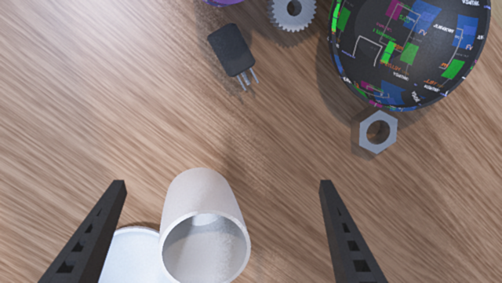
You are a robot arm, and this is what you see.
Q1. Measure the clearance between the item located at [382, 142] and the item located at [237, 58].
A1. about 10.7 centimetres

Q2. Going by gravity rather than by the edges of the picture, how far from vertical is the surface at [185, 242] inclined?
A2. about 3 deg

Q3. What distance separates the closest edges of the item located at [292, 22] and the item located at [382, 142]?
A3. about 10.4 centimetres

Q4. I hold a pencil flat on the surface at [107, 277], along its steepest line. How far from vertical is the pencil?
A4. about 42 deg

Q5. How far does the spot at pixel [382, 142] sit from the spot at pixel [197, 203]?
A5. about 19.4 centimetres

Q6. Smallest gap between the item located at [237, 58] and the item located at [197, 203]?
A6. about 8.3 centimetres

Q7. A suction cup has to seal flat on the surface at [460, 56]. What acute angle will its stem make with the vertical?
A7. about 69 deg

